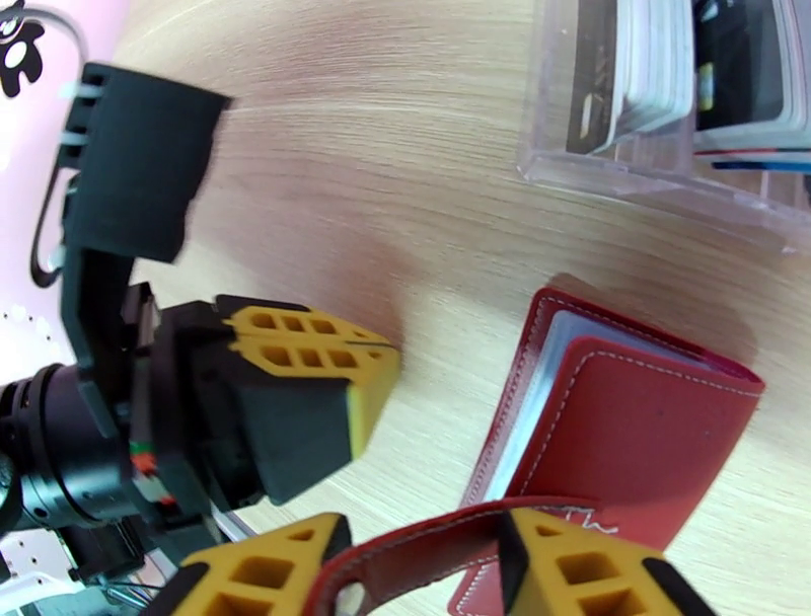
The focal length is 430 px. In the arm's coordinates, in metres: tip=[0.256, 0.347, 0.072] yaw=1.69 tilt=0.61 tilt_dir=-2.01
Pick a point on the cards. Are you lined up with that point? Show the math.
Cards: pixel (658, 60)
Spot straight below the gripper: (429, 530)
Error right in the picture ≈ 0.045 m
Error up in the picture ≈ 0.099 m
Picture right, in the arm's axes = (cos(yaw), sin(yaw)) = (cos(1.69), sin(1.69)) = (-0.119, 0.993)
Picture up, in the arm's axes = (-sin(yaw), cos(yaw)) = (-0.993, -0.119)
Move = error right × picture right + error up × picture up = 0.045 × (-0.119, 0.993) + 0.099 × (-0.993, -0.119) = (-0.104, 0.033) m
Target = tip + move = (0.256, 0.347) + (-0.104, 0.033) = (0.152, 0.380) m
Length of the move = √((-0.104)² + 0.033²) = 0.109 m
Lined up (within 0.02 m)? 0.109 ≥ 0.02, so no
